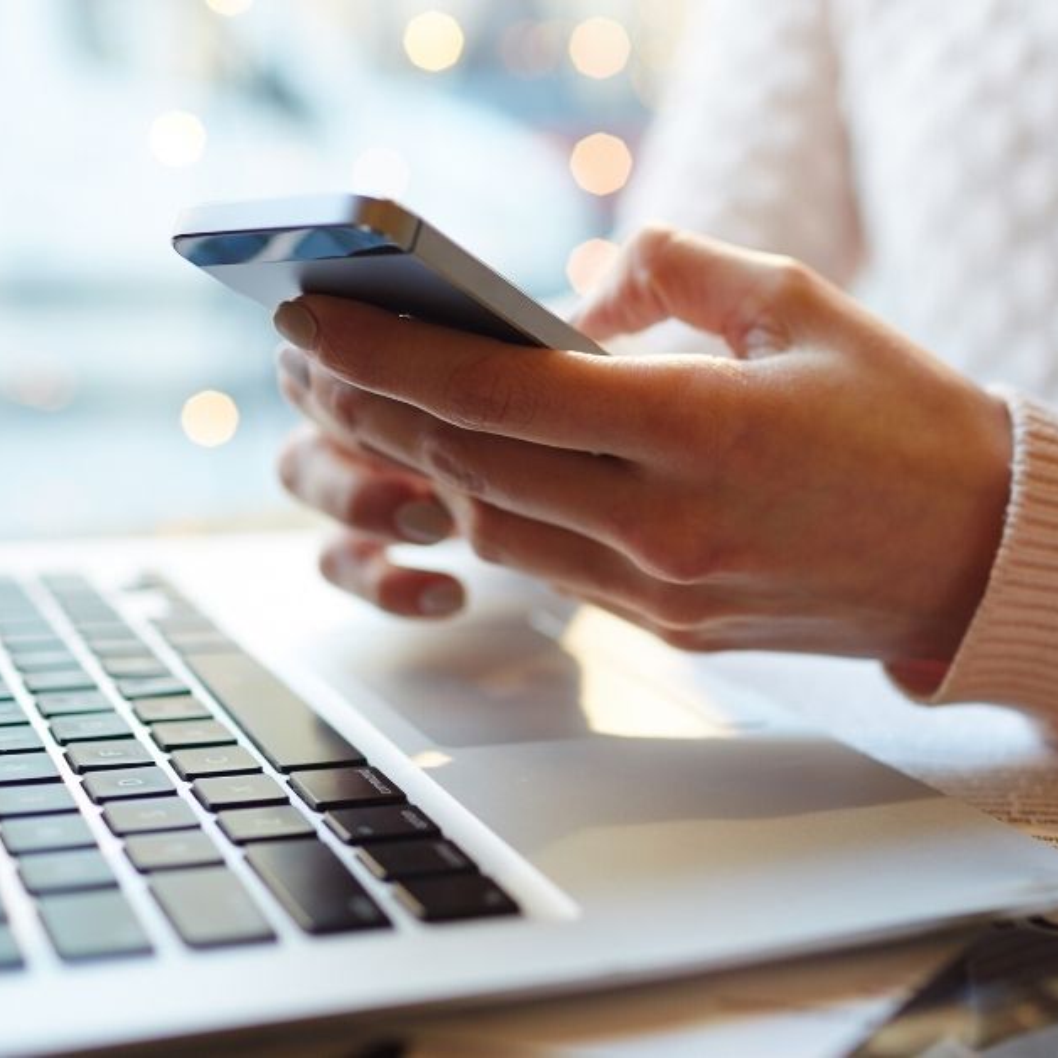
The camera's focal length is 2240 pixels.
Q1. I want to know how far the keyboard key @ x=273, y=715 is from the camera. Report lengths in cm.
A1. Approx. 45.1 cm

